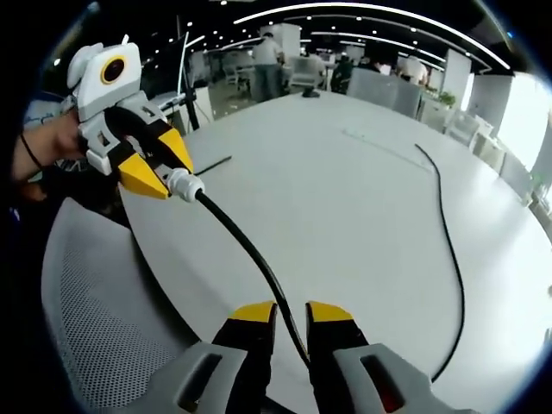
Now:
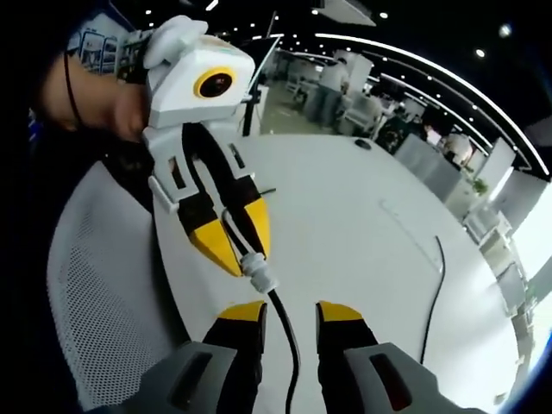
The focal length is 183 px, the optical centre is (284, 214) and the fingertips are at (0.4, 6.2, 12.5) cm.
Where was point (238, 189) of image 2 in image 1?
[150, 131]
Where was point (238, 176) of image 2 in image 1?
[150, 122]
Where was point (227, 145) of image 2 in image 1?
[139, 108]
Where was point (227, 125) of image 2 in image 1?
[137, 97]
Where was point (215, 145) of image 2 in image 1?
[129, 112]
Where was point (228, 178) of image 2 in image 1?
[143, 129]
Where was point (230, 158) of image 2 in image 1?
[143, 114]
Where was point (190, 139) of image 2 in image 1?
[111, 119]
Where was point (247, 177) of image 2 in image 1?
[159, 120]
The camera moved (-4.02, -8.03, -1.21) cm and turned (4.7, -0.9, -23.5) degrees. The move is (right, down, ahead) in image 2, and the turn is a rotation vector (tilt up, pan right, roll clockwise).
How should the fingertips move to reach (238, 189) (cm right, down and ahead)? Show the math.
In image 1: (150, 131)
Lens distortion: too large to triangulate
Depth by eye ≈ 13.4 cm
Right of the camera = (x − centre x) × depth / focal length = (238 − 284) × 13.4 / 183 = -3.4 cm
Down from the camera = (y − centre y) × depth / focal length = (189 − 214) × 13.4 / 183 = -1.8 cm
From the fingertips = (right, down, depth) − fingertips = (-3.4, -1.8, 13.4) − (0.4, 6.2, 12.5) = (-3.8, -8.0, 0.9) cm
Is that point where the fingertips would close? no
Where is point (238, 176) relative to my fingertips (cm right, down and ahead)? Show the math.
In image 1: (150, 122)
Lens distortion: too large to triangulate
Depth by eye ≈ 13.5 cm
Right of the camera = (x − centre x) × depth / focal length = (238 − 284) × 13.5 / 183 = -3.4 cm
Down from the camera = (y − centre y) × depth / focal length = (176 − 214) × 13.5 / 183 = -2.8 cm
From the fingertips = (right, down, depth) − fingertips = (-3.4, -2.8, 13.5) − (0.4, 6.2, 12.5) = (-3.8, -9.0, 1.0) cm
Is that point where the fingertips would close? no
